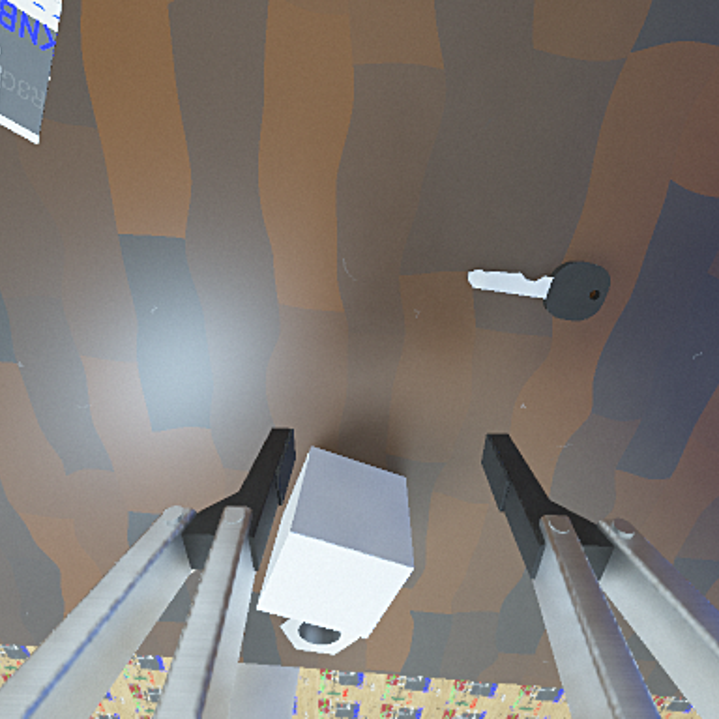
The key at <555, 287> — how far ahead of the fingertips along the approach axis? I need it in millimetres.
36 mm.
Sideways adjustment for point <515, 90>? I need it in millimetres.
My estimate is 38 mm right.
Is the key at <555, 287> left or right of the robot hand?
Should be right.
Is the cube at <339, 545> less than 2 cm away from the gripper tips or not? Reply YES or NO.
NO
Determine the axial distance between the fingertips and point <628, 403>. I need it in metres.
0.039 m ahead.
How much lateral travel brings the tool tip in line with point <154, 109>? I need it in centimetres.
That's 7.8 cm left.
